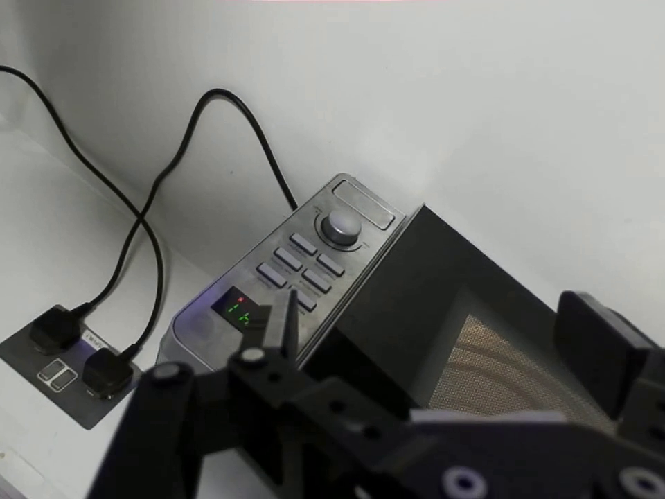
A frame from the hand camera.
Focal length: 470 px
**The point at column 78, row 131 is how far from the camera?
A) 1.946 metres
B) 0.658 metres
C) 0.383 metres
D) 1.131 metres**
B)

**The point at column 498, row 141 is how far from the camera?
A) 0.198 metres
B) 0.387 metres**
B)

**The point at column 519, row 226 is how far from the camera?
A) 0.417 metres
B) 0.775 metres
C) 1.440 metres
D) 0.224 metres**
A)

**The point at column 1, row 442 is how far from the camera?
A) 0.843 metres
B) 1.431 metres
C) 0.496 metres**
C)

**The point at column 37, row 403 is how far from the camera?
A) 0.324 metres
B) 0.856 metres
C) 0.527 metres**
C)

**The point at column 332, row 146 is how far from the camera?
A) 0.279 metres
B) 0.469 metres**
B)

